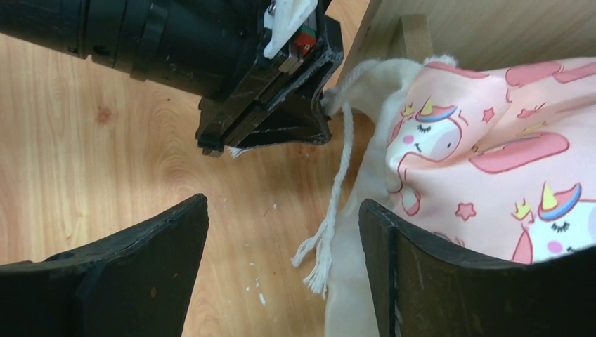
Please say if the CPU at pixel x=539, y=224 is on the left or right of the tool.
Not in view
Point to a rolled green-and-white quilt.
Not visible
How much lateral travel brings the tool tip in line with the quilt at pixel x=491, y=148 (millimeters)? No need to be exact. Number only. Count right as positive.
+83
